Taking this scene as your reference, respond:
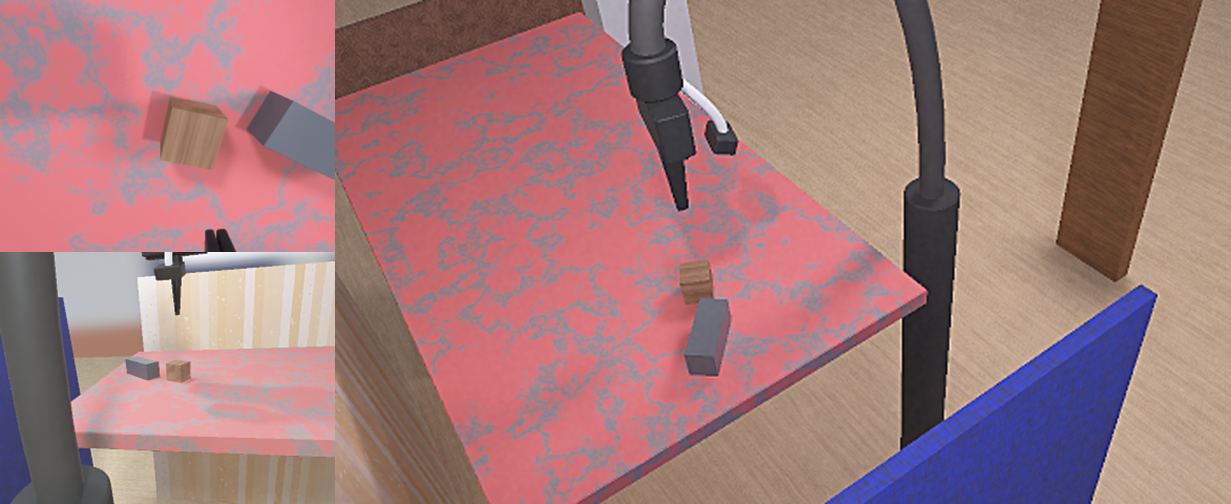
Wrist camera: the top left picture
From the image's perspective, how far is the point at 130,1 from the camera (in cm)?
20.6

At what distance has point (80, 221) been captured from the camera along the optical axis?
0.883 feet

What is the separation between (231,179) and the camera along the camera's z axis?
25.8 cm

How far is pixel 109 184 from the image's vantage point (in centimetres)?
25.6

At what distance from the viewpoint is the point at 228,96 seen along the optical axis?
0.232 meters

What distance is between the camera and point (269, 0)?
8.21 inches

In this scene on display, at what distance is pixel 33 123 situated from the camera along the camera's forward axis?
0.234 m
